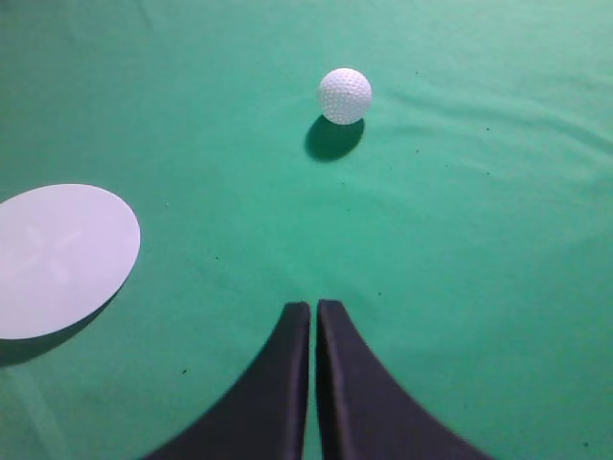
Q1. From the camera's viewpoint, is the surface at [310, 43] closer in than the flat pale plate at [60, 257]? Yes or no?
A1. no

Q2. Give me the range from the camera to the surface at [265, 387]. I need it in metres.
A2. 0.079 m

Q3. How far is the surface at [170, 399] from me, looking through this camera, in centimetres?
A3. 25.2 cm

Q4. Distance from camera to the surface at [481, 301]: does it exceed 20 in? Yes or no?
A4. no

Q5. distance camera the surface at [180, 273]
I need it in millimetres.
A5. 298 mm

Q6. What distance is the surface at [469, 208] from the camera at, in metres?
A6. 0.300 m

